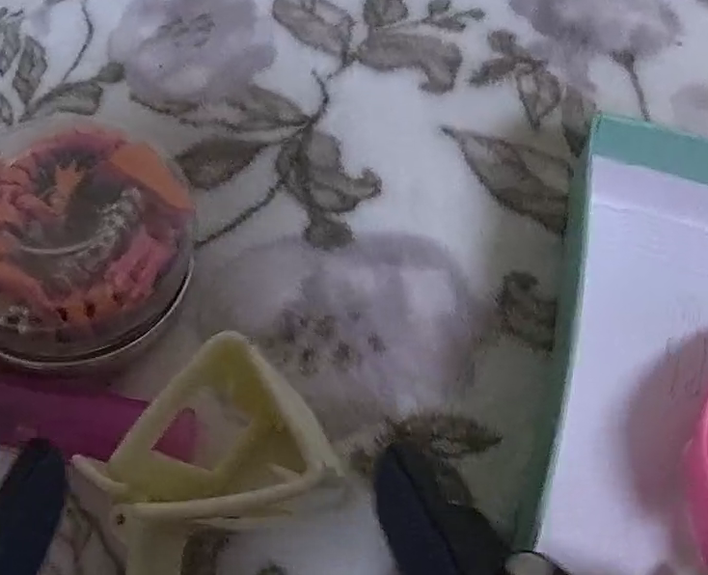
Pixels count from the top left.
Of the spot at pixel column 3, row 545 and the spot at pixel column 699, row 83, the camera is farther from the spot at pixel column 699, row 83.
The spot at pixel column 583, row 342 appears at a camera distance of 14cm.
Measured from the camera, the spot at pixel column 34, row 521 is 9cm away.
